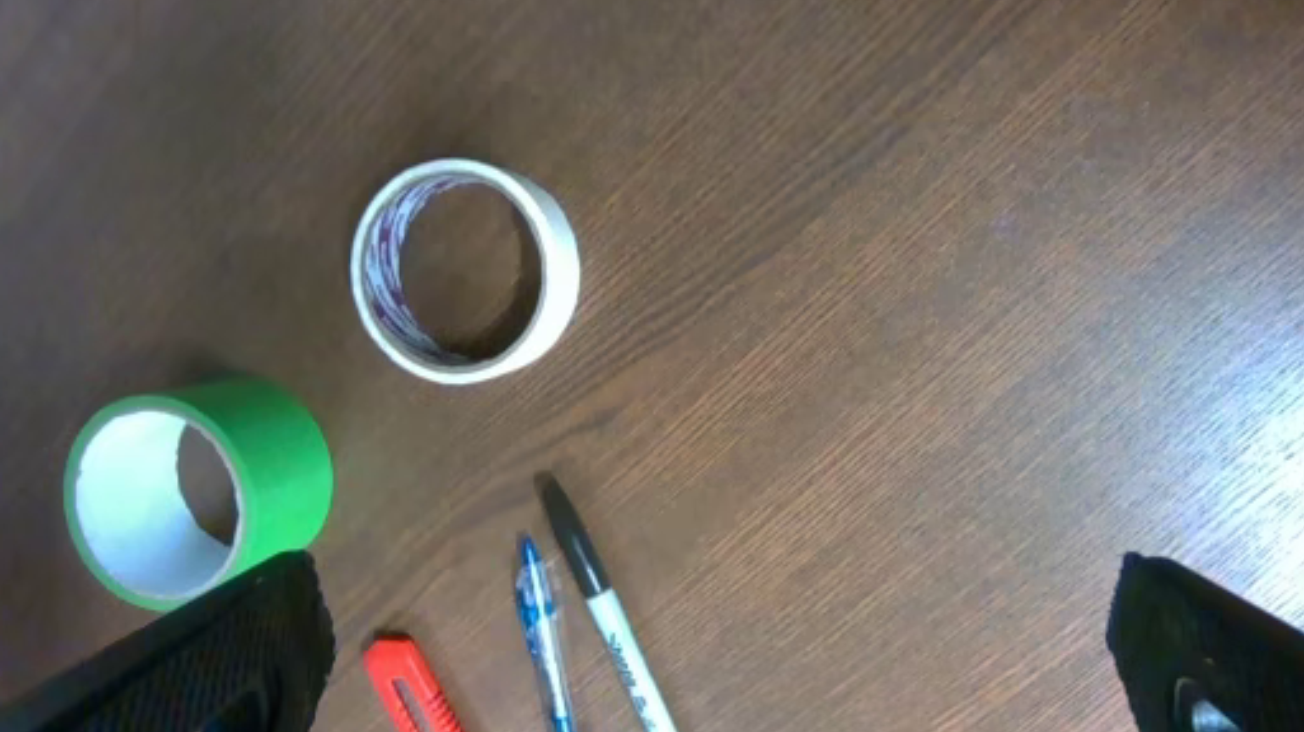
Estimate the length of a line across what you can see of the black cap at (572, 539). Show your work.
Real size ≈ 5.5 cm
Edge pixels: (542, 474), (598, 594)
Size in pixels = √((598 - 542)² + (594 - 474)²) = 132 px
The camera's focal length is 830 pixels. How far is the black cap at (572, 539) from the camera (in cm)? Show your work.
Depth = focal length × real size / size in pixels = 830 × 5.5 / 132 = 34.6 cm
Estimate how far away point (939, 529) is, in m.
0.326
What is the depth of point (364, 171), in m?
0.362
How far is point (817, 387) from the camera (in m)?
0.332
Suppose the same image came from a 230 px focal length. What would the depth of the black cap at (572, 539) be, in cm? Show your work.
Depth = focal length × real size / size in pixels = 230 × 5.5 / 132 = 9.6 cm
